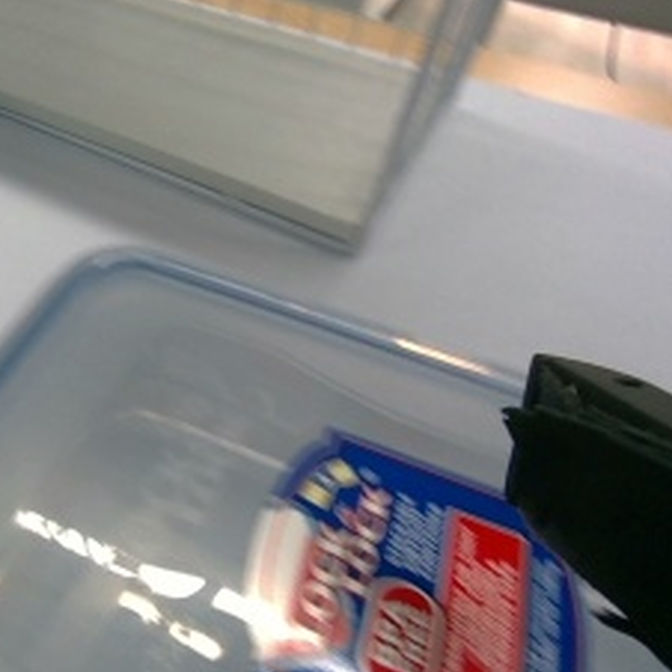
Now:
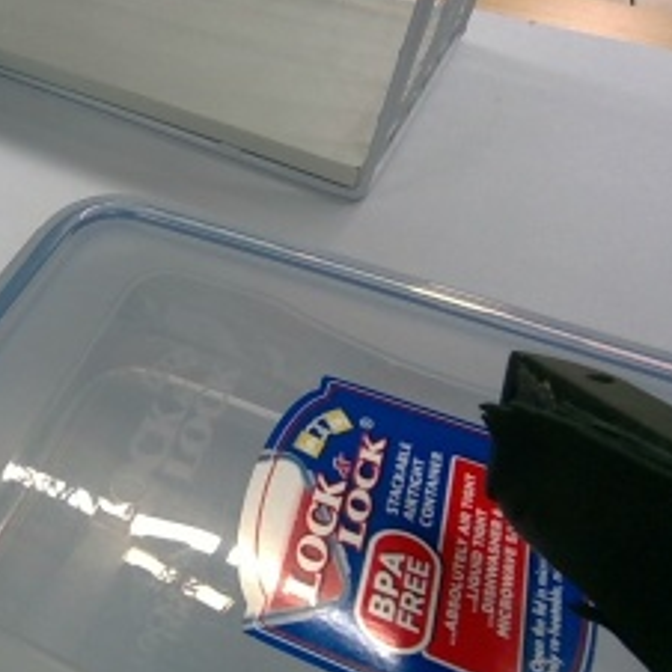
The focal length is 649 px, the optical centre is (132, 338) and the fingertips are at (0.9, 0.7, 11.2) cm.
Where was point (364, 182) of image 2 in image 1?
[360, 238]
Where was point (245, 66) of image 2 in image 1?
[248, 122]
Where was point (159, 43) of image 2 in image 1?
[166, 96]
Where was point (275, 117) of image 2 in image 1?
[275, 172]
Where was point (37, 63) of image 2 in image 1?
[49, 111]
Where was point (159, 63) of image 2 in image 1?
[166, 116]
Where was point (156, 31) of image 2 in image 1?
[163, 84]
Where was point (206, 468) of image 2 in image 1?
[216, 514]
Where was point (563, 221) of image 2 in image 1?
[551, 284]
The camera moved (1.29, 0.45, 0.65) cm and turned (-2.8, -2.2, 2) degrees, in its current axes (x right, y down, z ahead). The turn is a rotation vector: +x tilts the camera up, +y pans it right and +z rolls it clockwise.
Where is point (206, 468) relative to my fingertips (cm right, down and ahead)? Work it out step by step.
In image 1: (216, 514)
Lens distortion: small
Without the rotation = (216, 514) rotated by (2.8, 2.2, -2) degrees = (246, 478)
Disparity in x = 246 - 206 = 40 px
Pixels from centre = 246 - 132 = 114 px
Depth = (focal length * move right - pixels from centre * move ahead) / disparity = (649 * 1.29 - 114 * 0.65) / 40 = (837.21 - 74.1) / 40 = 763.11 / 40 = 19.1 cm
Right of the camera = (x - centre x) * depth / focal length = (206 - 132) * 19.1 / 649 = 2.2 cm
Down from the camera = (y - centre y) * depth / focal length = (468 - 338) * 19.1 / 649 = 3.8 cm
Offset = (right, down, depth) - fingertips = (2.2, 3.8, 19.1) - (0.9, 0.7, 11.2) = (1.3, 3.1, 7.9) cm
Between the fingers? no
